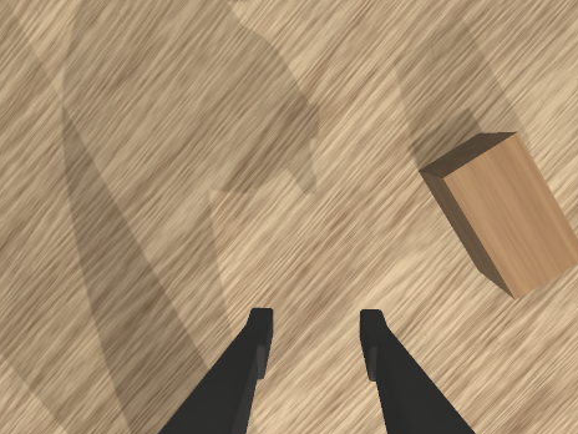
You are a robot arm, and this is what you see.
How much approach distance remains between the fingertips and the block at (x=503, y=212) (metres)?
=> 0.063
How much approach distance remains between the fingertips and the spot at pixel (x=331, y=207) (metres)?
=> 0.107
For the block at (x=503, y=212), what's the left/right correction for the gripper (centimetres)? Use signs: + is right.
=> +9.1
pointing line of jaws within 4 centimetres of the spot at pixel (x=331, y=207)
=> Yes.
